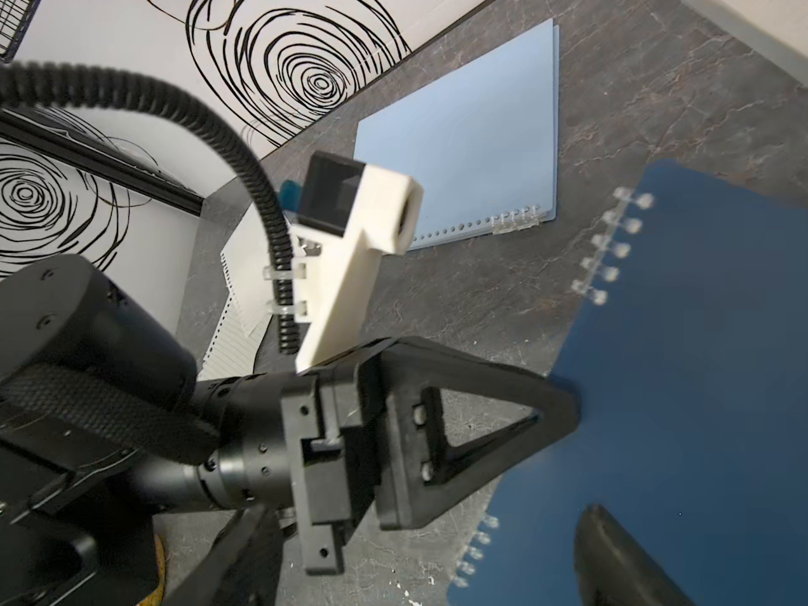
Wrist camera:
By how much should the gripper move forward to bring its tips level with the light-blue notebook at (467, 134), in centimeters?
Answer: around 37.7 cm
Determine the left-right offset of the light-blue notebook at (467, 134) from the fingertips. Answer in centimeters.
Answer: 3.6 cm to the right
